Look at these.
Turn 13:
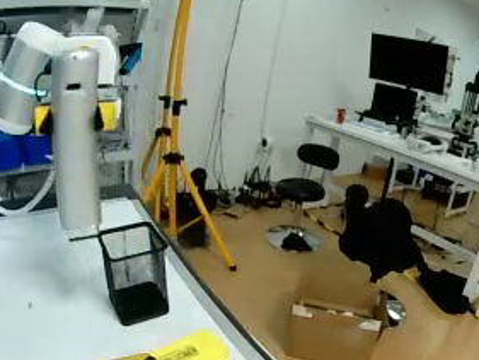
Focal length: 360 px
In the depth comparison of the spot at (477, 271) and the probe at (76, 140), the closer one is the probe at (76, 140).
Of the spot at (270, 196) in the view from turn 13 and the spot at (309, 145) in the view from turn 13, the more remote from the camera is the spot at (270, 196) in the view from turn 13.
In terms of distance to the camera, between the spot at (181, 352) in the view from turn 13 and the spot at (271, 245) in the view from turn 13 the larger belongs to the spot at (271, 245) in the view from turn 13.
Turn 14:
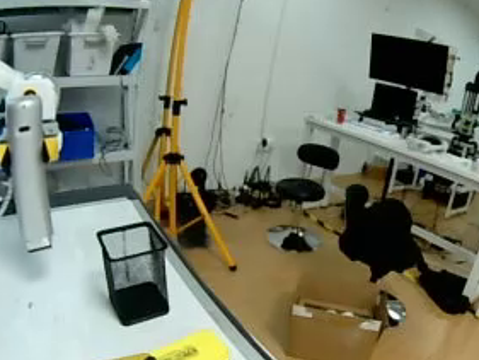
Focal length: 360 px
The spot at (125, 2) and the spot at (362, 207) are one hundred sixty-two centimetres apart.
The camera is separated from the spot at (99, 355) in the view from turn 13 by thirty-six centimetres.
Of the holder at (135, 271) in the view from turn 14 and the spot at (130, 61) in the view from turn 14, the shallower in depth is the holder at (135, 271) in the view from turn 14.
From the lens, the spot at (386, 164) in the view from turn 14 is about four hundred centimetres away.
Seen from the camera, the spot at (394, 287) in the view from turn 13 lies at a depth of one hundred eighty-two centimetres.
